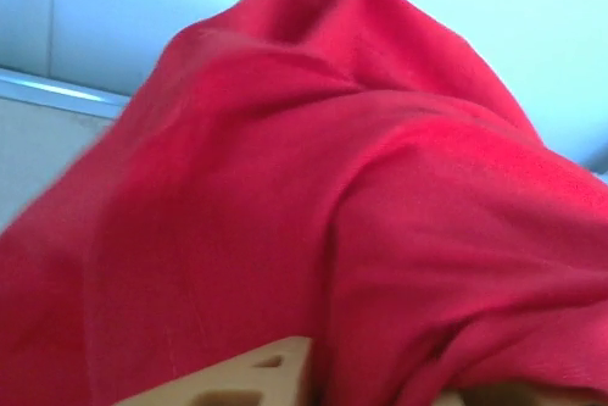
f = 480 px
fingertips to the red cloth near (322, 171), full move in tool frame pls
The fingertips need to go 0.008 m to the left, 0.027 m up and 0.028 m forward.
